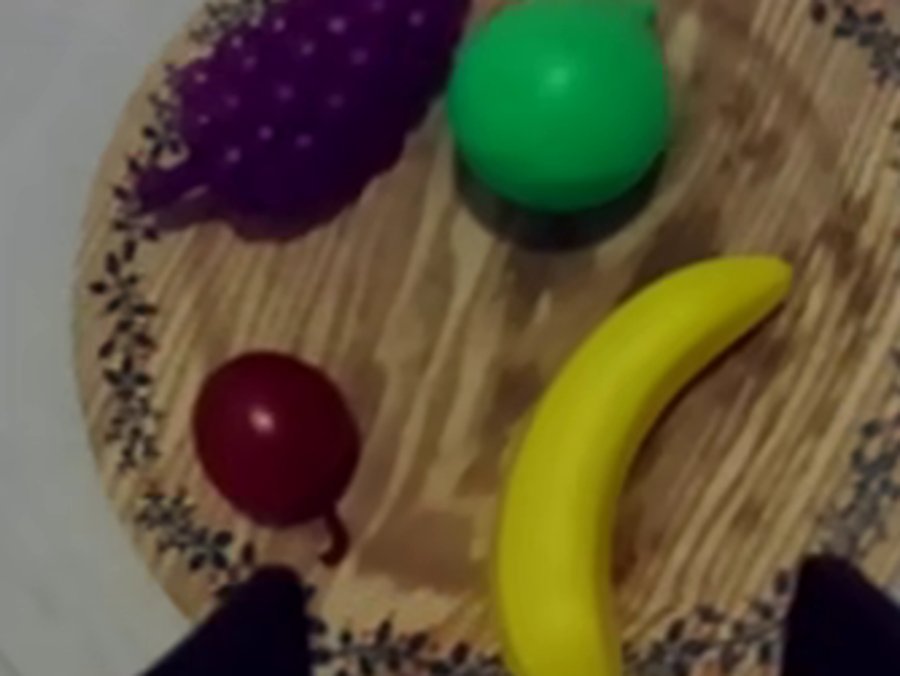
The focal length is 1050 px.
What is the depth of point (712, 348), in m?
0.317
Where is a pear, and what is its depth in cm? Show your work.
Position in the image: (559, 95)
Opposite edges: (449, 117), (669, 101)
Apparent span = sqrt((669 - 449)**2 + (117 - 101)**2) = 221 px
Actual span ~ 6.9 cm
Distance from the camera = focal length * actual span / apparent span = 1050 * 6.9 / 221 = 32.8 cm
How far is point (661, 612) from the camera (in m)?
0.321
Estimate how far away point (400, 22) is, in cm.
34.3
